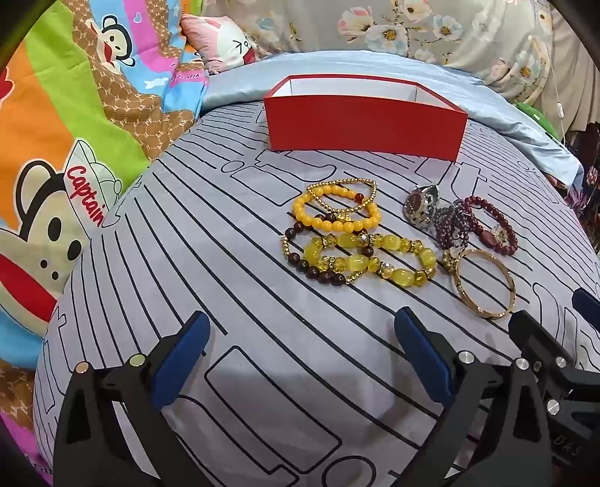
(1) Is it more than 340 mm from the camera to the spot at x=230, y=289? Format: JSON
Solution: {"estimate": false}
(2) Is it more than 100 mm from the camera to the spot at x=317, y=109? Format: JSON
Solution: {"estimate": true}
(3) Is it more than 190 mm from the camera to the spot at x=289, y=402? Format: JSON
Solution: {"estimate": false}
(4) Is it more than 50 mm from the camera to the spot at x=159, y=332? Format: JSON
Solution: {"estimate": true}
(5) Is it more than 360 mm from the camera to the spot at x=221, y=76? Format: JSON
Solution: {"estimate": true}
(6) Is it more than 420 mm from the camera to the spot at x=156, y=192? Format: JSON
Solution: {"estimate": false}
